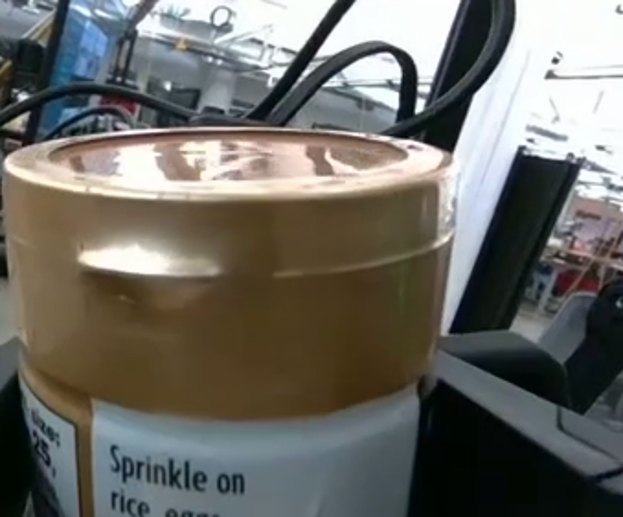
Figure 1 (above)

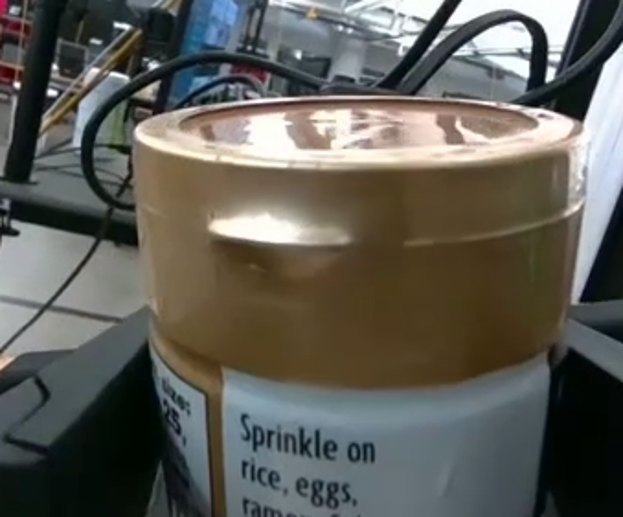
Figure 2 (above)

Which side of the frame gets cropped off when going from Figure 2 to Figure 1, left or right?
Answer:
left
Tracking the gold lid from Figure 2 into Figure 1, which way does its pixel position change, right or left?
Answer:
left
